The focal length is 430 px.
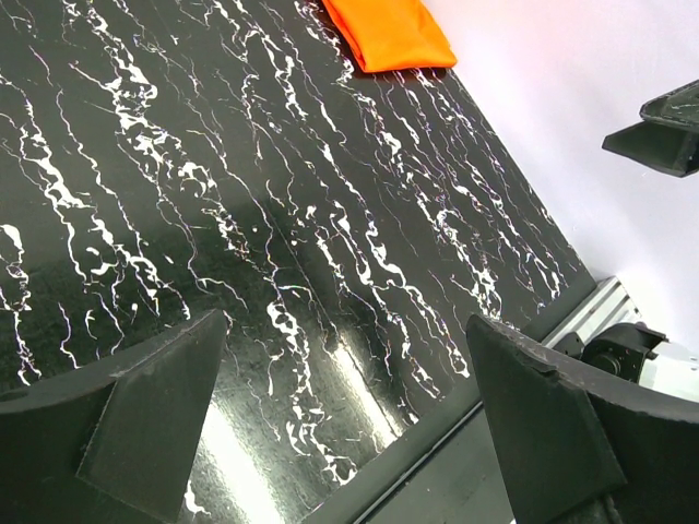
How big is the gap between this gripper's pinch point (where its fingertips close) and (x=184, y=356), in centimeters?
5.6

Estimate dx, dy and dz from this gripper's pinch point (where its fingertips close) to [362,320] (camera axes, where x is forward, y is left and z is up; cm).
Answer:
(36.9, -1.5, -4.7)

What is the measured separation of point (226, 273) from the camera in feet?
1.516

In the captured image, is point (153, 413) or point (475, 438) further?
point (475, 438)

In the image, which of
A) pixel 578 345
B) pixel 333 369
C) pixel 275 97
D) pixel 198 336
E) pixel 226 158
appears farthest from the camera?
pixel 578 345

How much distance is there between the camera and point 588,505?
76 millimetres

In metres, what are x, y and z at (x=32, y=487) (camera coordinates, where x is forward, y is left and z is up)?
(0.064, 0.048, -0.034)

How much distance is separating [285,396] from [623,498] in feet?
1.319

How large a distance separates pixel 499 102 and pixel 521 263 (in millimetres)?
353

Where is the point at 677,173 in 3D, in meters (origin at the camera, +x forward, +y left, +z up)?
(0.403, -0.312, 0.089)

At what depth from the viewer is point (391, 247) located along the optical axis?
582 millimetres

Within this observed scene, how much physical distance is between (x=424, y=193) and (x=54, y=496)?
62.4cm

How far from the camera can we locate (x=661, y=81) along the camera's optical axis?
649 millimetres

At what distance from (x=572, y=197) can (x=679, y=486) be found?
860 mm

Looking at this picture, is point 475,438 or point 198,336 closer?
point 198,336

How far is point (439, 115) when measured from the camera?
0.749 meters

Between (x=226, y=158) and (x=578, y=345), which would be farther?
(x=578, y=345)

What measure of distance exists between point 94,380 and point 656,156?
1.602ft

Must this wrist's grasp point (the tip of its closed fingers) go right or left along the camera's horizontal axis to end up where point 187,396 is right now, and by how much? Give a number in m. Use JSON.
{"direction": "left", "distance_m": 0.043}

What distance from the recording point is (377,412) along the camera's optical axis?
0.482 meters

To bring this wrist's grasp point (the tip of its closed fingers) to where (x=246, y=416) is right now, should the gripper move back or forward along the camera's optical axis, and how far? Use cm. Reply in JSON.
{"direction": "forward", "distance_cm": 26.7}

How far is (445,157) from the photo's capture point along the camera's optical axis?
0.710m

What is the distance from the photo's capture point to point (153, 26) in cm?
54.1

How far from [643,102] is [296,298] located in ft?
2.092

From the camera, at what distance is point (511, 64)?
797mm

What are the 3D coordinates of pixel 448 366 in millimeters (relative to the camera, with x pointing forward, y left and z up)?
(551, -126, -130)

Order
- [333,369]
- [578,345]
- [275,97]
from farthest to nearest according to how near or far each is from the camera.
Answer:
[578,345], [275,97], [333,369]
